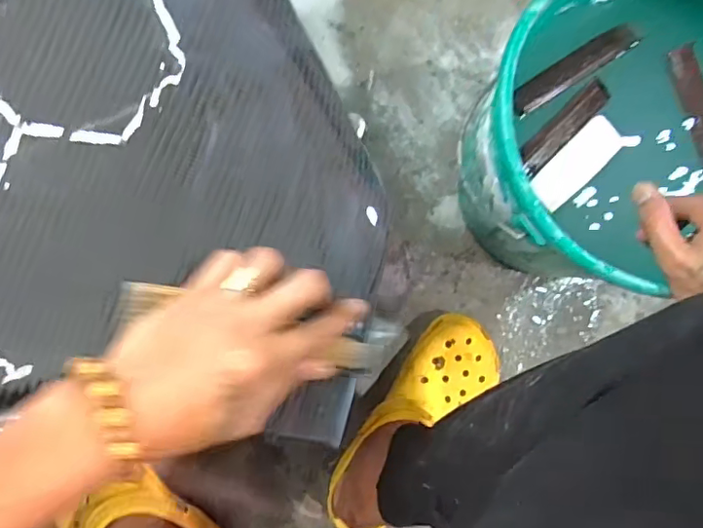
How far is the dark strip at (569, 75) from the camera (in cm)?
48.0
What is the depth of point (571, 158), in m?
0.458
